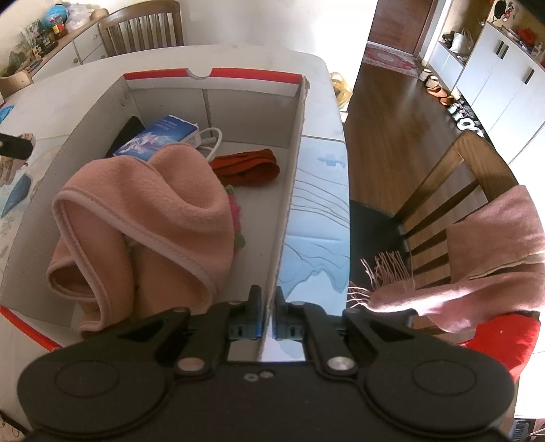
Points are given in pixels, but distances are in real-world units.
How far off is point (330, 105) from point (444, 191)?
4.070 ft

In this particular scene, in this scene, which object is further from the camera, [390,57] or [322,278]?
[390,57]

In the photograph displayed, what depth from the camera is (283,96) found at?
228 mm

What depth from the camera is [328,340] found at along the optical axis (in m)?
0.07

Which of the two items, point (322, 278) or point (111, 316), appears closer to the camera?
point (111, 316)

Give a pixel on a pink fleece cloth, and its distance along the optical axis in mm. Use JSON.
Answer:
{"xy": [146, 218], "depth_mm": 132}

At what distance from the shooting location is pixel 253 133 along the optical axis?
0.923 feet

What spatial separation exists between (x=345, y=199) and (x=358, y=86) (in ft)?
5.74

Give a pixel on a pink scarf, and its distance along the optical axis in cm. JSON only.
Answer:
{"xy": [477, 265], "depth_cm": 33.1}

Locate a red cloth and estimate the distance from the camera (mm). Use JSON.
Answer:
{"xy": [249, 167], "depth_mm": 248}

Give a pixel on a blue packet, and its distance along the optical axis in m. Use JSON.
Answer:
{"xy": [157, 136], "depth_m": 0.210}

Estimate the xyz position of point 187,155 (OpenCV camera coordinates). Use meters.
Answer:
(-0.058, -0.055, 0.167)

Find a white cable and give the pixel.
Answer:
(220, 136)

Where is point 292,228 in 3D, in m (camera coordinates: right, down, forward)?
(0.023, -0.005, 0.257)

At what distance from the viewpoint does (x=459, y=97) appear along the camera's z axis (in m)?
1.53

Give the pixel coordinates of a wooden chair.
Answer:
(493, 164)

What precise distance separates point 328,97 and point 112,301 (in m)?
0.39

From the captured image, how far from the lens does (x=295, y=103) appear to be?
0.767 feet

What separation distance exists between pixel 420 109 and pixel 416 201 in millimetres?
1535

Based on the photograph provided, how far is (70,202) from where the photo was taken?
0.11 metres

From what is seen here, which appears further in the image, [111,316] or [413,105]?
[413,105]

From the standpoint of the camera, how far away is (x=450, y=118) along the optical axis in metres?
1.55

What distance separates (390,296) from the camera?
1.690ft
